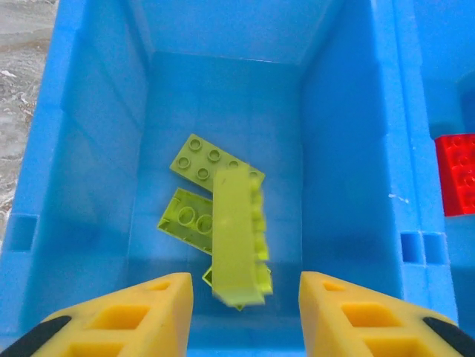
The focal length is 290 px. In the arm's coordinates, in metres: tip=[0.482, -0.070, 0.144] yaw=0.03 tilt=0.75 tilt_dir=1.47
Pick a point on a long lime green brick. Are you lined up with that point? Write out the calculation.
Long lime green brick: at (237, 230)
Going straight down, the gripper lands at: (224, 278)
Error right in the picture ~ 0.004 m
Error up in the picture ~ 0.027 m
Picture right, in the arm's axes = (cos(yaw), sin(yaw)) = (cos(0.03), sin(0.03)) = (1.000, 0.030)
Picture up, in the arm's axes = (-sin(yaw), cos(yaw)) = (-0.030, 1.000)
Move = error right * picture right + error up * picture up = 0.004 * (1.000, 0.030) + 0.027 * (-0.030, 1.000) = (0.003, 0.027) m
New position = tip + move = (0.482, -0.070) + (0.003, 0.027) = (0.485, -0.043) m
Distance to move = sqrt(0.003**2 + 0.027**2) = 0.027 m
Lined up (within 0.02 m)? 0.027 >= 0.02, so no
